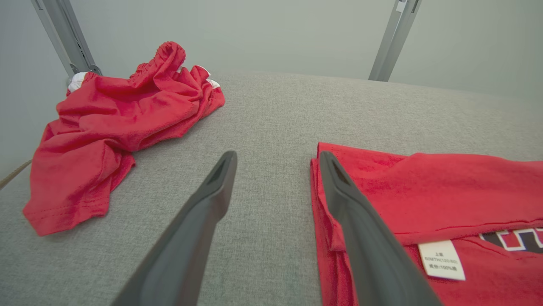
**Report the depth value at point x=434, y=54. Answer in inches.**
about 25.9 inches

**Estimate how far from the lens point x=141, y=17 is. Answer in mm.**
about 616 millimeters

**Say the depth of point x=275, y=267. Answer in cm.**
about 14.6 centimeters

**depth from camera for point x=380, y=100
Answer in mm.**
about 332 millimeters

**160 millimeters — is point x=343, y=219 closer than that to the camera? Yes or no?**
yes

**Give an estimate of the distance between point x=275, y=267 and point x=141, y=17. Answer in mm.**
about 781 millimeters

